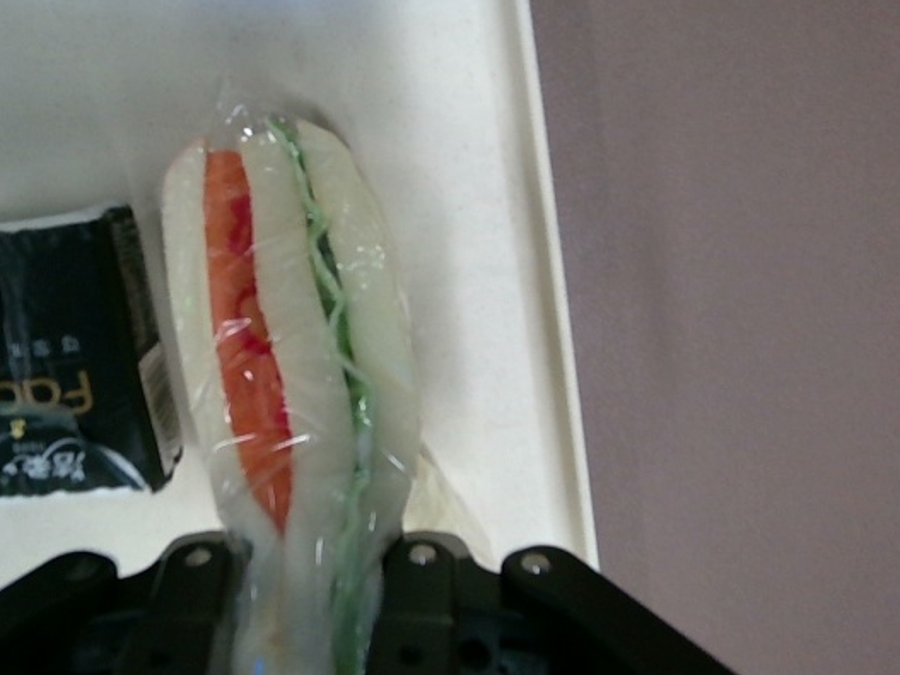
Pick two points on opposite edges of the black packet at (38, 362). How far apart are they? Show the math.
Actual size ~ 6.9 cm
Edge pixels: (12, 228), (65, 492)
Size in the image = sqrt((65 - 12)**2 + (492 - 228)**2) = 269 px
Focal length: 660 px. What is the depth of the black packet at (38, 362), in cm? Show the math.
Depth = focal length * actual size / size in the image = 660 * 6.9 / 269 = 16.9 cm
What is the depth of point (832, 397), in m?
0.199
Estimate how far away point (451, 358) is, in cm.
19.3
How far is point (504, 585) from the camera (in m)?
0.099
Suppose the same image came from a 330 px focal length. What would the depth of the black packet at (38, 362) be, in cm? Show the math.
Depth = focal length * actual size / size in the image = 330 * 6.9 / 269 = 8.5 cm
